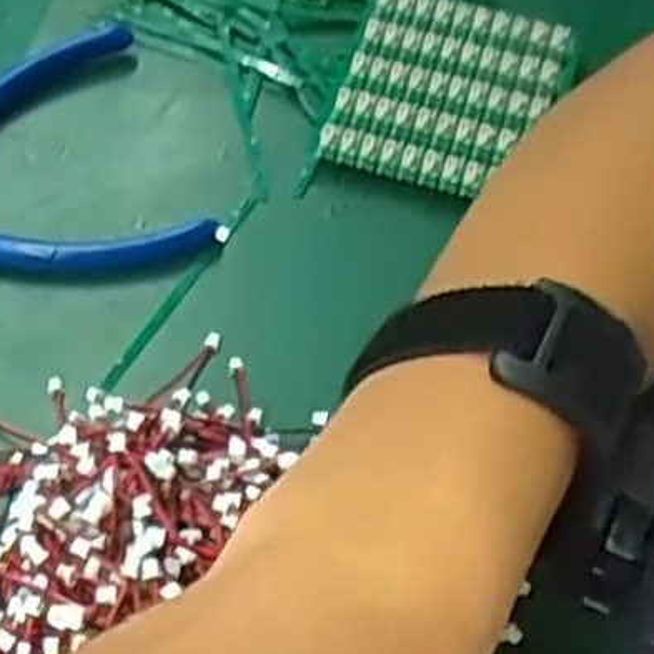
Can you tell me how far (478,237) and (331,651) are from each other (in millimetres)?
164

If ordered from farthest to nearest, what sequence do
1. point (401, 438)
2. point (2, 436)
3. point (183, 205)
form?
point (183, 205) → point (2, 436) → point (401, 438)

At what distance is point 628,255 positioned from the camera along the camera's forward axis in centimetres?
32.2

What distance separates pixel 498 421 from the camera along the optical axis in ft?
0.751

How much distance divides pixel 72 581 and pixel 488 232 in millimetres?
150

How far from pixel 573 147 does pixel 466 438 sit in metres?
0.122

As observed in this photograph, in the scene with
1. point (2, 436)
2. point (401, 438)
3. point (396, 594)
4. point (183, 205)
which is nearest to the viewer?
point (396, 594)

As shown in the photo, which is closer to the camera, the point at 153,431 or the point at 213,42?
the point at 153,431

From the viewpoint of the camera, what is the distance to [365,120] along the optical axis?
0.404 m

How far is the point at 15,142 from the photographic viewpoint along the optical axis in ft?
1.353

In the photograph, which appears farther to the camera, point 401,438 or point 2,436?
point 2,436

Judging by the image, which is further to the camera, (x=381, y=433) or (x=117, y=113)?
(x=117, y=113)

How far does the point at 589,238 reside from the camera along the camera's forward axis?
324 mm

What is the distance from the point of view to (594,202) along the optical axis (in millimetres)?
319

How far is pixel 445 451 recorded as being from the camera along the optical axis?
22.4cm

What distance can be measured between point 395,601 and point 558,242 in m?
0.153

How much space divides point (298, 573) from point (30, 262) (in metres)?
0.205

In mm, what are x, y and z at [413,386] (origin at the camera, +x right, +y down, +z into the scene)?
(18, 13, 244)

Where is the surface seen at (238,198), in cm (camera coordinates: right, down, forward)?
(-3.2, -4.6, 40.2)

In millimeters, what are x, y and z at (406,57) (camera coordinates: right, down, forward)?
(30, -102, 422)

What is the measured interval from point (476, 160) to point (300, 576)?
225mm

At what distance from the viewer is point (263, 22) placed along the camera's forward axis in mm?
430

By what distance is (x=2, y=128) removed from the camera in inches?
16.33
